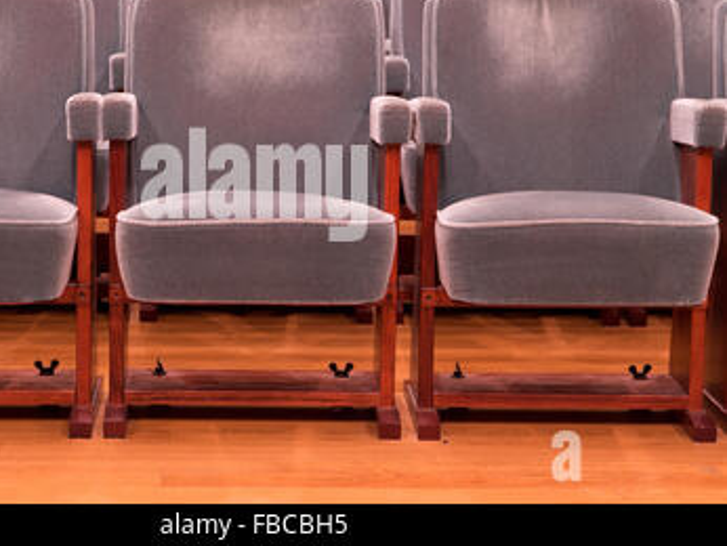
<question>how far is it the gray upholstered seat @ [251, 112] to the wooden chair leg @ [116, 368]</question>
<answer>I'd say 0.56 meters.</answer>
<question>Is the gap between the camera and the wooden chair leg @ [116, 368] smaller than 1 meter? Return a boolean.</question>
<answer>false</answer>
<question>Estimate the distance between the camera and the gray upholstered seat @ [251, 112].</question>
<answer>Somewhere near 3.09 meters.</answer>
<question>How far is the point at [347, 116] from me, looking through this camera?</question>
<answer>I'd estimate 3.09 meters.</answer>
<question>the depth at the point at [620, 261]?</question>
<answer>Its depth is about 2.74 meters.</answer>
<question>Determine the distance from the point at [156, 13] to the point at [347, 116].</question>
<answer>Roughly 0.41 meters.</answer>
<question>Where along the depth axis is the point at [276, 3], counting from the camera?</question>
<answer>Somewhere near 3.09 meters.</answer>
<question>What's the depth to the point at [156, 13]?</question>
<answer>Looks like 3.07 meters.</answer>
